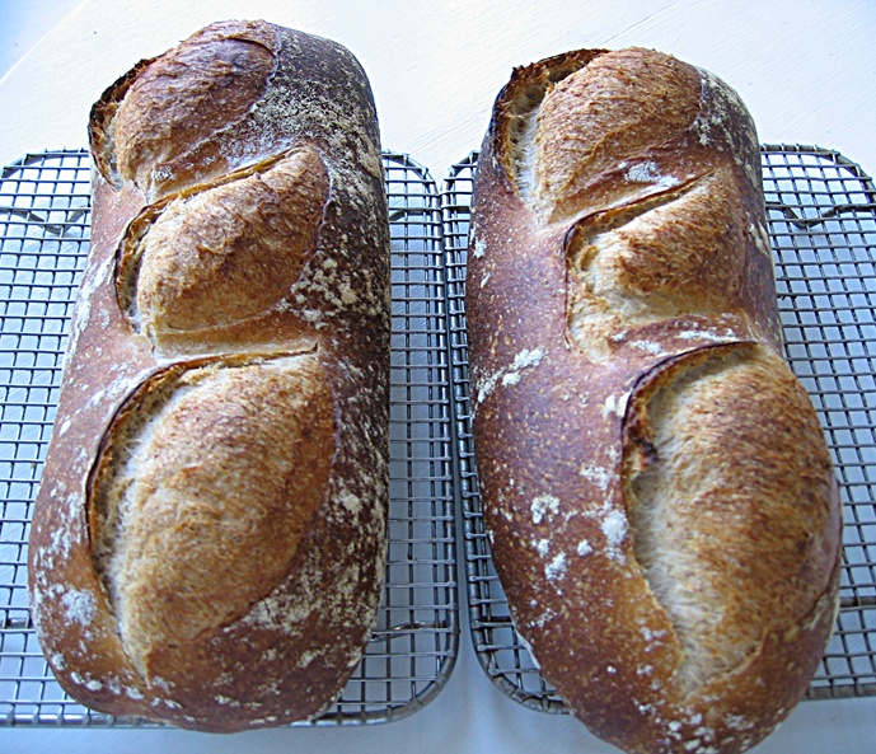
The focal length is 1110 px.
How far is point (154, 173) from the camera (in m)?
0.463
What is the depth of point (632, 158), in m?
0.459
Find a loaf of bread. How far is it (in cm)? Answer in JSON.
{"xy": [223, 393], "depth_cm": 41.3}
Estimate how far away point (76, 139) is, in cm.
57.4
